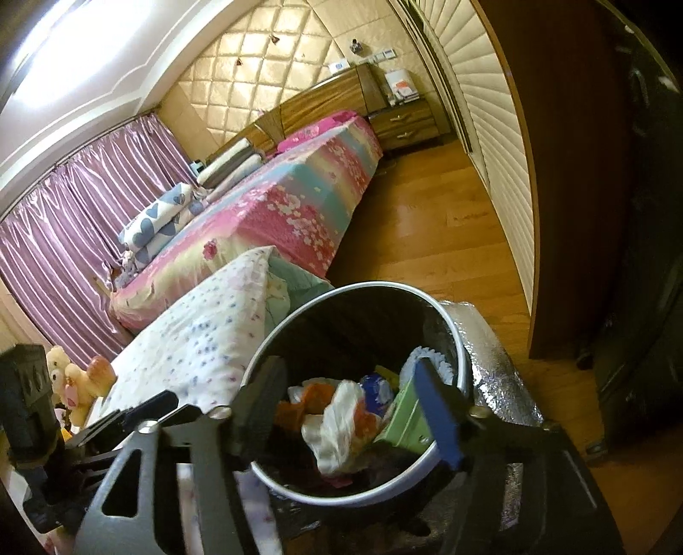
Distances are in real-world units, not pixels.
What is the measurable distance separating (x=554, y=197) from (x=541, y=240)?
2.85 inches

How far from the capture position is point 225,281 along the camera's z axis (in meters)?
0.371

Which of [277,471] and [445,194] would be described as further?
[445,194]

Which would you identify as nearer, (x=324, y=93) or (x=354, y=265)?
(x=354, y=265)

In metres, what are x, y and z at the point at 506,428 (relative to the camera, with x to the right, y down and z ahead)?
(0.051, 0.043, 0.064)

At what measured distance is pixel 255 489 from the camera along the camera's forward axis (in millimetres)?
147

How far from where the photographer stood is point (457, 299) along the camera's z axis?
2.441ft

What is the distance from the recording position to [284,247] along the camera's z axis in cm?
74.6

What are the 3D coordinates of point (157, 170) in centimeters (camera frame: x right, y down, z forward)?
(-219.6, -142.0, 221.4)

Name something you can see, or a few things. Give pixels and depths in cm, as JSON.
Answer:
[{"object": "wooden floor", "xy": [427, 238], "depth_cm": 100.7}, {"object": "bed", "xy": [298, 205], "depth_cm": 85.6}, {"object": "wooden nightstand", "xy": [407, 124], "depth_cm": 168.8}]

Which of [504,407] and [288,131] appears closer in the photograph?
[504,407]

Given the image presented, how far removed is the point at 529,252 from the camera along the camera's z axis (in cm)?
51.4

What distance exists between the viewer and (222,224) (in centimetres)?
70.1

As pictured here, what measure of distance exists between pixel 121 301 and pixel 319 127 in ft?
6.140

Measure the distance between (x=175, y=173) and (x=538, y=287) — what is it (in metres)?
3.511

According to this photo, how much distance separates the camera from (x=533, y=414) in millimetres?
267

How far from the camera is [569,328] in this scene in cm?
39.4

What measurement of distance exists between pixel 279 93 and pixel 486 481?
280.9 centimetres
